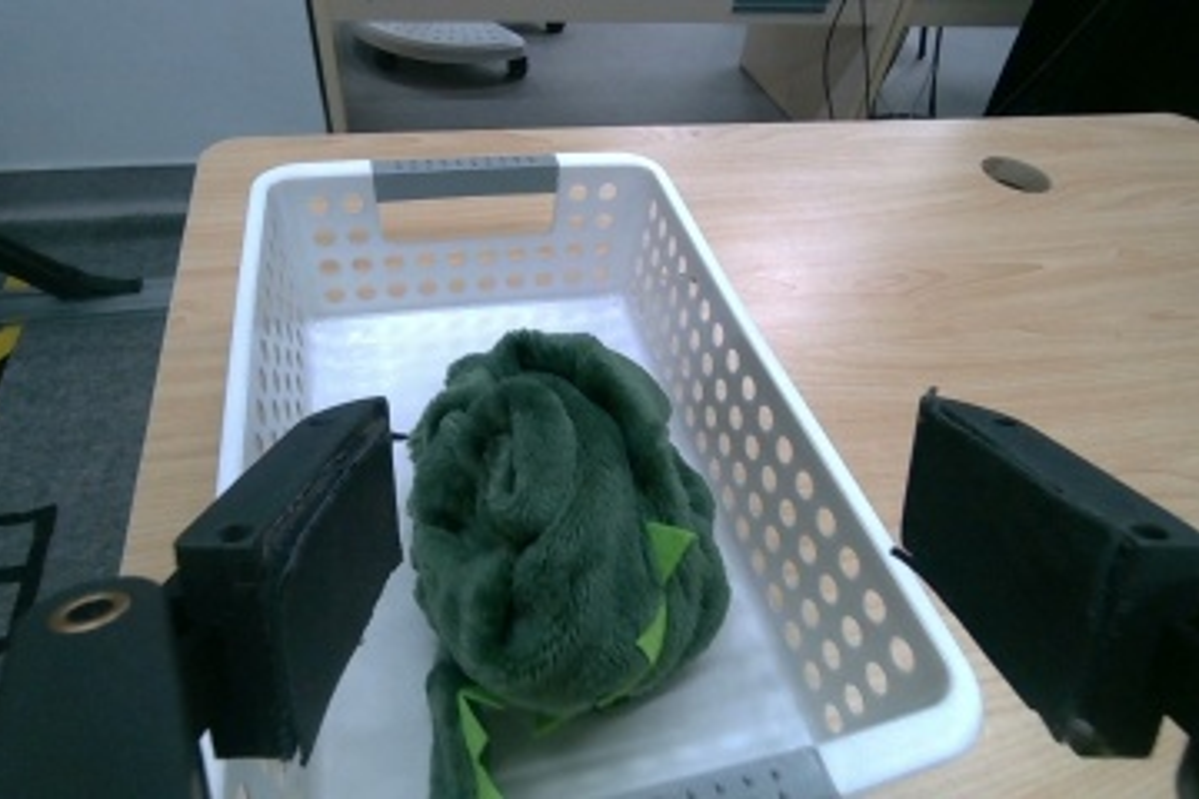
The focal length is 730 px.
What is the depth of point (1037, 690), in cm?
7.6
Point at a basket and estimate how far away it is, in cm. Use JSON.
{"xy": [824, 704], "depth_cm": 22.4}
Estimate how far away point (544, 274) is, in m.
0.35
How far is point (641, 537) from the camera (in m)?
0.19
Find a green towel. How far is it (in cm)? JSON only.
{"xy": [574, 584], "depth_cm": 16.6}
